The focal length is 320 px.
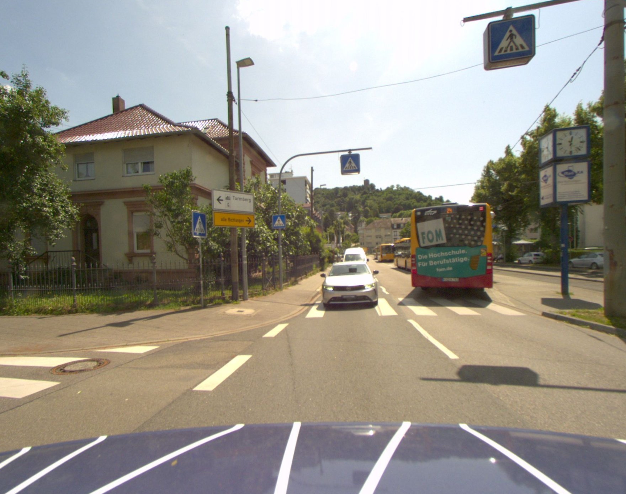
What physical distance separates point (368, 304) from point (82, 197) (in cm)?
1471

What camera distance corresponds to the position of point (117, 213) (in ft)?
50.6

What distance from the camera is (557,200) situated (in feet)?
35.7

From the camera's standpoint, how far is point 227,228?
422 inches

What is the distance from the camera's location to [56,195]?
36.5 feet

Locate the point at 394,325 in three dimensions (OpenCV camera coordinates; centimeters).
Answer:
(195, 191, 783)

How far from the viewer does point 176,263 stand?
15004 millimetres

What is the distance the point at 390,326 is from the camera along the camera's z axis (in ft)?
25.5

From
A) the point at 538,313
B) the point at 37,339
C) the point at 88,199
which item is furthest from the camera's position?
the point at 88,199

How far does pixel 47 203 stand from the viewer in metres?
10.8

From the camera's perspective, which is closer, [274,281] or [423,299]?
[423,299]

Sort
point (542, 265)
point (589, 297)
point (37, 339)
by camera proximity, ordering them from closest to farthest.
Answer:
point (37, 339), point (589, 297), point (542, 265)

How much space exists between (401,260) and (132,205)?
24096 mm

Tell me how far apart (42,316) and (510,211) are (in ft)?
144

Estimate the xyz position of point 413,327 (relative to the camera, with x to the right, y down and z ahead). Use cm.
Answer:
(230, 188, 751)

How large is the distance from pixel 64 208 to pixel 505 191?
39189 mm

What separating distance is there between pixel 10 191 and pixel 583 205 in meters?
17.9

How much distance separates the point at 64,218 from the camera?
1125 cm

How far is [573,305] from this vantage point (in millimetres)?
9722

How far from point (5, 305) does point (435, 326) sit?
1279cm

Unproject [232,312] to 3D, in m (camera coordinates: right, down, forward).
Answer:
(-2.55, 2.08, 10.02)

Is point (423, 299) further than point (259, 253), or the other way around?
point (259, 253)

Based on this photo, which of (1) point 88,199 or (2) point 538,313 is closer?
(2) point 538,313
